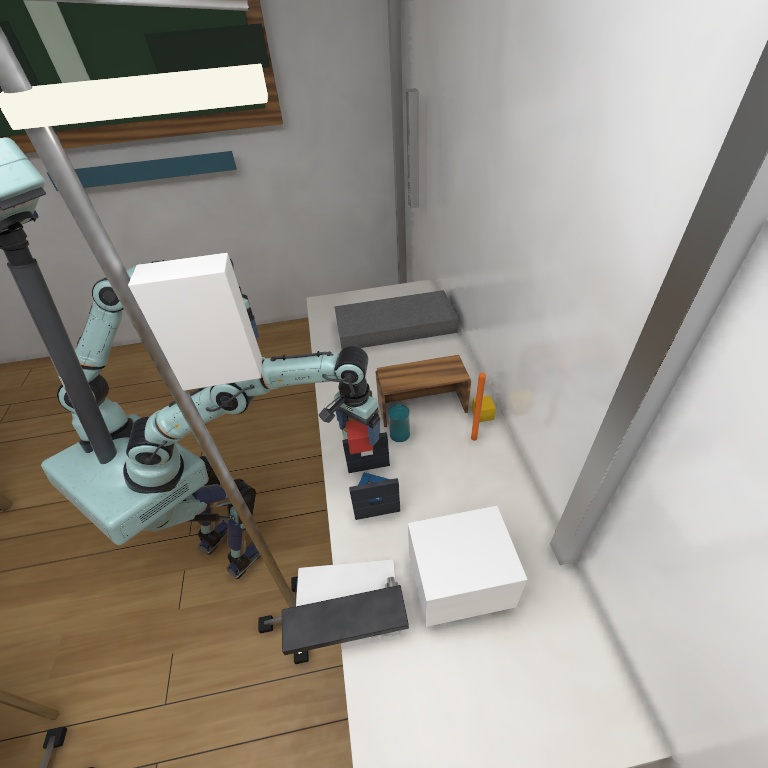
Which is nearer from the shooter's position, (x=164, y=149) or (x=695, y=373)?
(x=695, y=373)

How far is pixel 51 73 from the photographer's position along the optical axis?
1.957 meters

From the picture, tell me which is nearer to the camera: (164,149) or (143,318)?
(143,318)

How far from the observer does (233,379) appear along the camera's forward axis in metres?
0.807

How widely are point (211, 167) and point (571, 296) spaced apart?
2091mm

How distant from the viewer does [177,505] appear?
55.67 inches

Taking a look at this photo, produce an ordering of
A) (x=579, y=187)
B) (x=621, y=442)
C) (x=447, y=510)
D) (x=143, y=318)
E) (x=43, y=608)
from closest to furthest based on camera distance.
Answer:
(x=143, y=318)
(x=621, y=442)
(x=579, y=187)
(x=447, y=510)
(x=43, y=608)

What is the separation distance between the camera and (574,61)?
2.681 ft

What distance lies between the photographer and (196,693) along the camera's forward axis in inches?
62.42

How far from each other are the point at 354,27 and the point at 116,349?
240.0 cm

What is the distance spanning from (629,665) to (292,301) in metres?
2.668

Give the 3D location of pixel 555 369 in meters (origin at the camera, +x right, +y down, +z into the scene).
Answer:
(0.415, -0.035, 1.085)

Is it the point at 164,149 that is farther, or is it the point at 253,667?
the point at 164,149

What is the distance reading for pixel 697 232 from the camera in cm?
55.9

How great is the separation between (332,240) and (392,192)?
1.534 feet

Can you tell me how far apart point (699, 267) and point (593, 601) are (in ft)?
2.780

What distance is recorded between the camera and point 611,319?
834mm

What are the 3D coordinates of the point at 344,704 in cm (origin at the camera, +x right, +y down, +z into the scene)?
(-13.6, 110.0, 153.8)

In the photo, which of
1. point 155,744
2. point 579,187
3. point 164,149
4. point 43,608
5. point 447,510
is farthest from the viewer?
point 164,149

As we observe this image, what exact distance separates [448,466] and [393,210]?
6.292 feet

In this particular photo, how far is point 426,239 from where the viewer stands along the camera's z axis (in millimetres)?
2175

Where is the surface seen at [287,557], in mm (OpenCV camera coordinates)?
(-414, 745, 1924)

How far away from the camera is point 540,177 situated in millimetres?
1005
